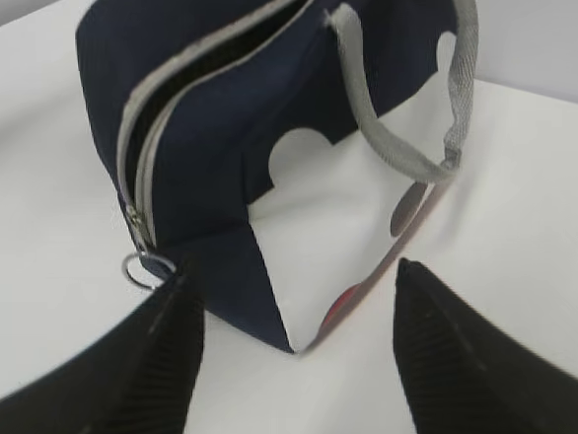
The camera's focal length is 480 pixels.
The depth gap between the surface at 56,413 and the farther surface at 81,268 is 32 centimeters.
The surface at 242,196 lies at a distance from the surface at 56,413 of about 18 centimeters.
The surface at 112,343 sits 8 centimeters from the camera.
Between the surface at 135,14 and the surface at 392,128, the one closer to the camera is the surface at 135,14.
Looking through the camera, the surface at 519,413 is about 6 centimeters away.
